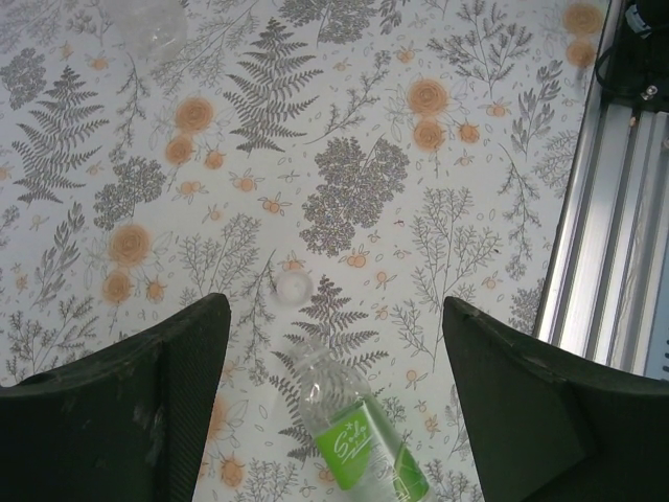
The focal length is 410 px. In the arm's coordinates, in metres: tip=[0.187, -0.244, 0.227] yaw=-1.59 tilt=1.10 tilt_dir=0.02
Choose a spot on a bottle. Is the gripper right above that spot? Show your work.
Bottle: pixel (372, 465)
Where the gripper would land: (356, 329)
Offset right in the image: about 0.013 m
Offset up in the image: about -0.097 m
Image right, in the arm's axes = (cos(yaw), sin(yaw)) = (cos(-1.59), sin(-1.59)) = (-0.019, -1.000)
Image up, in the arm's axes = (-sin(yaw), cos(yaw)) = (1.000, -0.019)
Move = offset right * image right + offset up * image up = 0.013 * (-0.019, -1.000) + (-0.097) * (1.000, -0.019) = (-0.097, -0.011) m
Target = tip + move = (0.187, -0.244) + (-0.097, -0.011) = (0.090, -0.255) m
Distance to move = sqrt((-0.097)^2 + (-0.011)^2) = 0.098 m
Lined up (within 0.02 m)? 0.098 >= 0.02, so no
